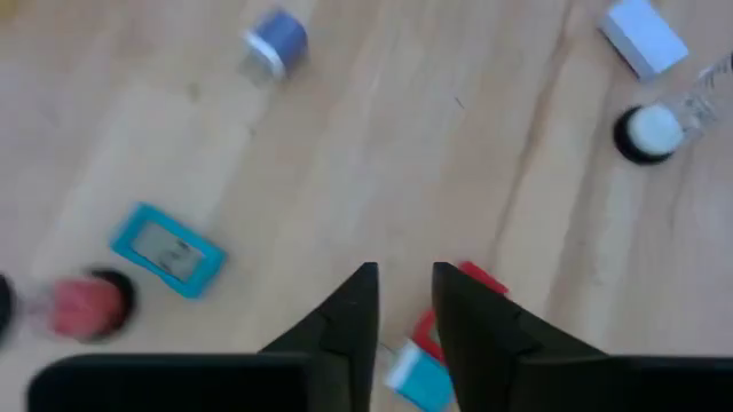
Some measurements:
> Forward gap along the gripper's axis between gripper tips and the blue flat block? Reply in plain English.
Moving straight along its axis, the tool tip reaches the level of the blue flat block after 112 millimeters.
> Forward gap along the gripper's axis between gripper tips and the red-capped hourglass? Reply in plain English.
Moving straight along its axis, the tool tip reaches the level of the red-capped hourglass after 78 millimeters.
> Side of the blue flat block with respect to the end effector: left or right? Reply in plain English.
From the hand's current position, the blue flat block is to the left.
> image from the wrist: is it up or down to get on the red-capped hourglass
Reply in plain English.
Seen from the hand camera, aiming at the red-capped hourglass calls for a shift down.
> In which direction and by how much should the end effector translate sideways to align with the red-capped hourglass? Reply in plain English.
The horizontal offset in the image from the tool tip to the red-capped hourglass is 170 millimeters to the left.
